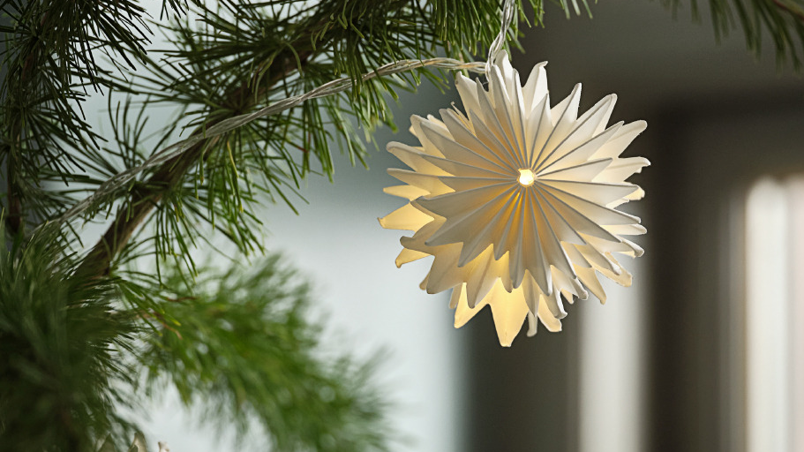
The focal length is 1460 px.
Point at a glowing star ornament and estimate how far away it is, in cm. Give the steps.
Position in the image: (517, 199)
Endpoints: (505, 56), (511, 342)
Span in the image = √((511 − 505)² + (342 − 56)²) = 286 px
Physical span ≈ 6.3 cm
Distance from the camera = focal length × physical span / span in the image = 1460 × 6.3 / 286 = 32.2 cm
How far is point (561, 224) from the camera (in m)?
0.317
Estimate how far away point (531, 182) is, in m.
0.320
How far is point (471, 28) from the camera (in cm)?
36.6
